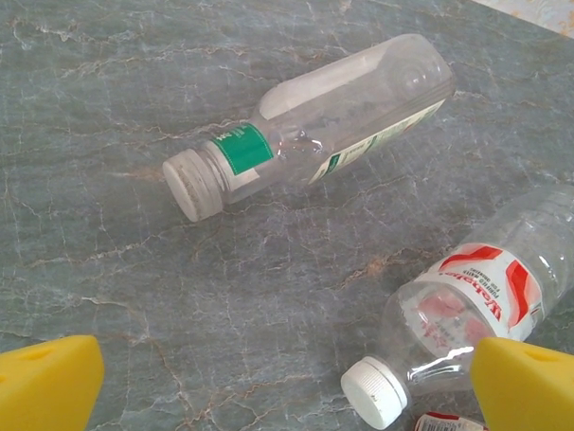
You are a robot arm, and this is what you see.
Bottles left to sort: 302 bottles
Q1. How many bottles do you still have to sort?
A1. I still have 302 bottles left to sort.

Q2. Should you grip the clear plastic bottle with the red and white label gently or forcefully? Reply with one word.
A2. Gently

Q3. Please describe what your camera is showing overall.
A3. Clear plastic bottles with white caps are lying on their sides on a grey-green, veined, marble-like surface. One has a green label at its neck and another has a red and white label. Yellow gripper fingers show at the lower left and lower right, and part of another labelled item is visible at the bottom edge.

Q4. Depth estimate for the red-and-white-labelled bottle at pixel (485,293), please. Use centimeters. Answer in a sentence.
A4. The red-and-white-labelled bottle at pixel (485,293) has a depth from the camera of 20.3 centimetres.

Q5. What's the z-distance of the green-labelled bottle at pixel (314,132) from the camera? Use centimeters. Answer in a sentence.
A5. The z-distance from the camera to the green-labelled bottle at pixel (314,132) is 22.2 centimetres.

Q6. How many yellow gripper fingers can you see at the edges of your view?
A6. Two yellow fingers.

